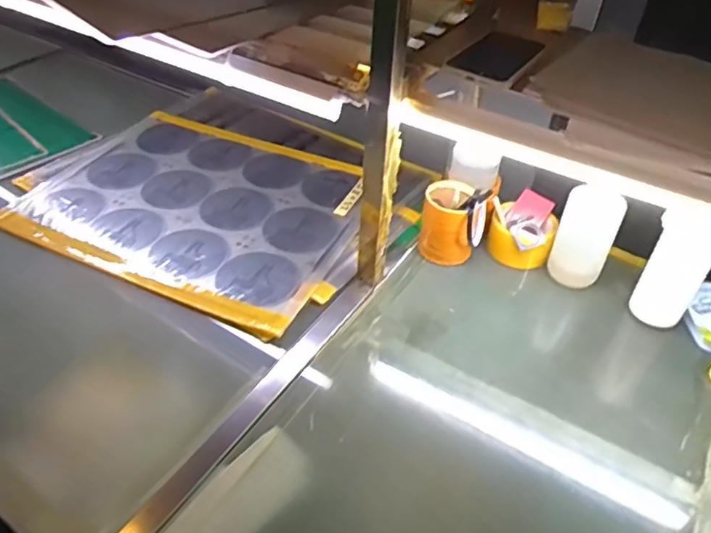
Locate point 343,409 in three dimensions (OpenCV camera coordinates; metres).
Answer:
(-0.015, 0.168, 0.683)

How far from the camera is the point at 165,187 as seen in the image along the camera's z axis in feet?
3.161

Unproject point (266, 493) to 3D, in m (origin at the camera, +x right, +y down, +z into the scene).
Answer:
(-0.094, 0.236, 0.608)

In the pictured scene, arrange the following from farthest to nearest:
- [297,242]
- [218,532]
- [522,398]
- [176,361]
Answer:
1. [297,242]
2. [176,361]
3. [522,398]
4. [218,532]

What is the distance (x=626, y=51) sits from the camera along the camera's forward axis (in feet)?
3.357

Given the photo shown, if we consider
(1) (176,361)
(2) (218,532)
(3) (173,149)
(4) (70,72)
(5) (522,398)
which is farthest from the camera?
(4) (70,72)

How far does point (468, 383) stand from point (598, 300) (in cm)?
27.4

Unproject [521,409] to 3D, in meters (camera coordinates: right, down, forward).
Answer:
(0.199, 0.172, 0.709)

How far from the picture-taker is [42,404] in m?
0.695

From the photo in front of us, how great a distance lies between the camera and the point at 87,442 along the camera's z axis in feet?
2.336

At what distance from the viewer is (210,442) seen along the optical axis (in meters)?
0.636

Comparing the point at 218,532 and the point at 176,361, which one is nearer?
the point at 218,532

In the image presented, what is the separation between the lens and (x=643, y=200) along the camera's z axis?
77.7 cm

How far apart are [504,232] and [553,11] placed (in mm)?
1133

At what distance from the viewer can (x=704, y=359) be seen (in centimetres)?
77.8

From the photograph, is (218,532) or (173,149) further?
(173,149)

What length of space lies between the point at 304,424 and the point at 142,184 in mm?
533

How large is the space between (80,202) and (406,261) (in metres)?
0.527

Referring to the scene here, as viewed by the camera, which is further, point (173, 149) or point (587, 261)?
point (173, 149)

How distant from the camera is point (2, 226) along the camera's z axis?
845mm

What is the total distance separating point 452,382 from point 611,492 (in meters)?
0.204

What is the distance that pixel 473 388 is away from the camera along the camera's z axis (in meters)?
0.727

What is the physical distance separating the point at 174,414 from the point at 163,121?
58.6cm
